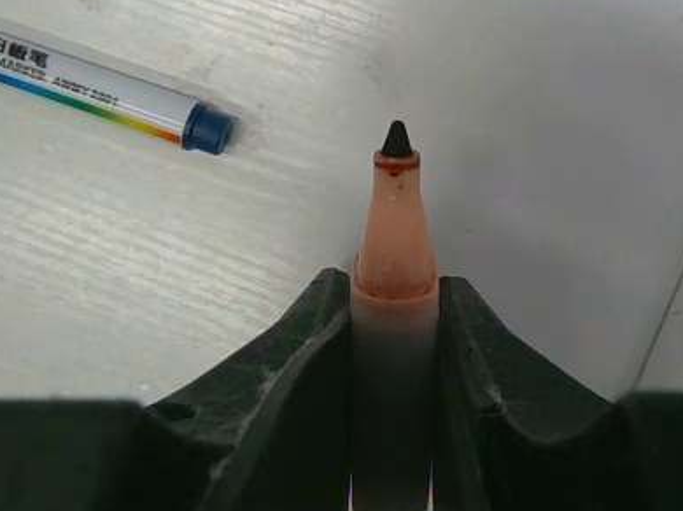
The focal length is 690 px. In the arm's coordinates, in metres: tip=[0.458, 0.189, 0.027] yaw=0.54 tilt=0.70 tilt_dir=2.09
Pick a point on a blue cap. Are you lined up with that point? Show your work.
Blue cap: at (209, 128)
Spot straight below the gripper: (393, 288)
Offset right in the image: about -0.039 m
Offset up in the image: about 0.034 m
Image right, in the arm's axes = (cos(yaw), sin(yaw)) = (cos(0.54), sin(0.54)) = (0.858, 0.514)
Image up, in the arm's axes = (-sin(yaw), cos(yaw)) = (-0.514, 0.858)
Move = offset right * image right + offset up * image up = -0.039 * (0.858, 0.514) + 0.034 * (-0.514, 0.858) = (-0.051, 0.009) m
Target = tip + move = (0.458, 0.189) + (-0.051, 0.009) = (0.407, 0.198) m
Distance to move = sqrt((-0.051)^2 + 0.009^2) = 0.052 m
Lined up (within 0.02 m)? 0.052 >= 0.02, so no
